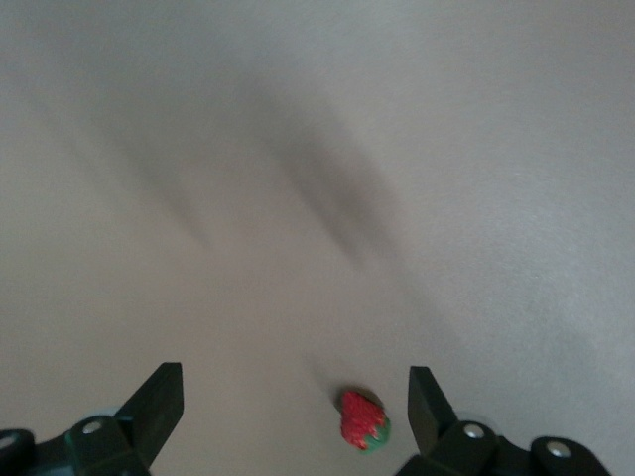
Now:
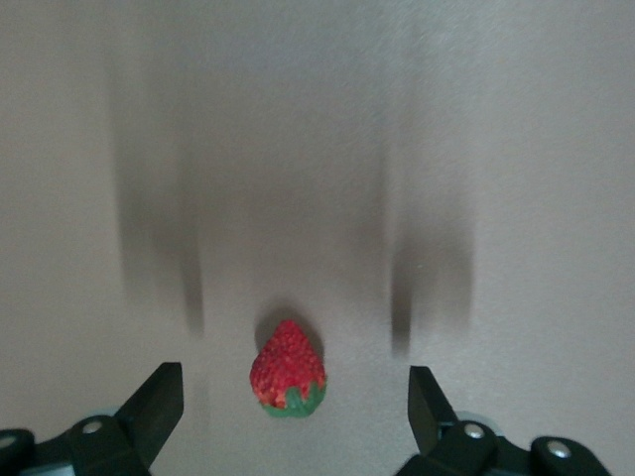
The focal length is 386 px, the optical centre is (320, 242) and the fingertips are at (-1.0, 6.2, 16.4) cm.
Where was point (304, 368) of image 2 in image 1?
[366, 420]
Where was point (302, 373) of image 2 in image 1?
[366, 423]
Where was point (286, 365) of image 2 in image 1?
[355, 424]
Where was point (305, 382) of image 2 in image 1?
[370, 428]
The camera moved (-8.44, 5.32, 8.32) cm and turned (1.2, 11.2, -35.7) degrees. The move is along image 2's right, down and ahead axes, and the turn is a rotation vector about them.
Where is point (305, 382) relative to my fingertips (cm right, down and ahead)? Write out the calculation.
In image 1: (370, 428)
Lens distortion: small
Corrected for the turn = (370, 428) rotated by (-1.2, -11.2, 35.7) degrees = (175, 413)
Disparity in x = 175 - 305 = -130 px
Pixels from centre = 175 - 320 = -145 px
Depth = (focal length × move right - pixels from centre × move ahead) / disparity = (386 × (-8.44) - (-145) × 8.32) / (-130) = (-3257.84 - (-1206.4)) / (-130) = -2051.44 / (-130) = 15.8 cm
Right of the camera = (x - centre x) × depth / focal length = (305 - 320) × 15.8 / 386 = -0.6 cm
Down from the camera = (y - centre y) × depth / focal length = (382 - 242) × 15.8 / 386 = 5.7 cm
Offset = (right, down, depth) - fingertips = (-0.6, 5.7, 15.8) - (-1.0, 6.2, 16.4) = (0.4, -0.5, -0.6) cm
Between the fingers? yes
